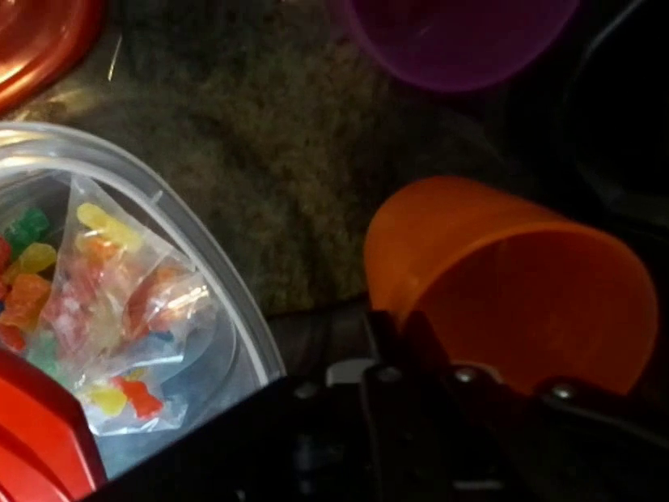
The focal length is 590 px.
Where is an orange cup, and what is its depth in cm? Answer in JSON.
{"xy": [527, 288], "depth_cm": 22.9}
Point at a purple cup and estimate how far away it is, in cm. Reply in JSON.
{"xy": [452, 45], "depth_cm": 22.2}
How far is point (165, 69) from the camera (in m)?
0.26
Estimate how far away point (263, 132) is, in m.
0.27
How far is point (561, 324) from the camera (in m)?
0.21
